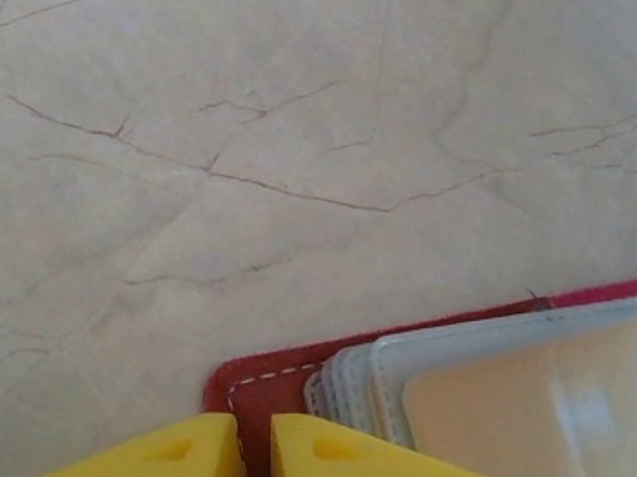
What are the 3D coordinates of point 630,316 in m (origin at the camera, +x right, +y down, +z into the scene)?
(0.048, 0.012, 0.116)

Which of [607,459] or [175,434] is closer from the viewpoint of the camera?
[175,434]

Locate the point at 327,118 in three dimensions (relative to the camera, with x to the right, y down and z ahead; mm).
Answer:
(1, -20, 119)

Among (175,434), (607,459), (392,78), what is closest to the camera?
(175,434)

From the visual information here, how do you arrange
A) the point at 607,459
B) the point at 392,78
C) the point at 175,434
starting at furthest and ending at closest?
the point at 392,78
the point at 607,459
the point at 175,434

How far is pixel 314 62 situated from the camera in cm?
12.1

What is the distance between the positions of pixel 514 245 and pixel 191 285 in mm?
58

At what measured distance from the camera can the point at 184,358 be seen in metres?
0.099

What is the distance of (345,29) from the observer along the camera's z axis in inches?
4.96

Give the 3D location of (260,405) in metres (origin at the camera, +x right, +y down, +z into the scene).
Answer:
(-0.008, 0.023, 0.102)

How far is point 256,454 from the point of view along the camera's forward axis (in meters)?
0.100

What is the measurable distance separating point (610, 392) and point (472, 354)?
0.88 inches

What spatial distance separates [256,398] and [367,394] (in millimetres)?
16

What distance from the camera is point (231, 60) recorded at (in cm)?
11.5

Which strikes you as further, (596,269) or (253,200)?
(596,269)

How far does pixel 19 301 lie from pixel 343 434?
45 mm

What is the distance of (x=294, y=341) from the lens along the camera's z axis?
0.350 feet

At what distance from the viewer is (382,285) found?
115 millimetres

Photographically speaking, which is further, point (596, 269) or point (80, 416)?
point (596, 269)

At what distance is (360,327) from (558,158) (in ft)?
0.179

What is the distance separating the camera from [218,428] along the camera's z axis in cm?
8.5

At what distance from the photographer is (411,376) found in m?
0.098

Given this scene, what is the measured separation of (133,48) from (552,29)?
87mm
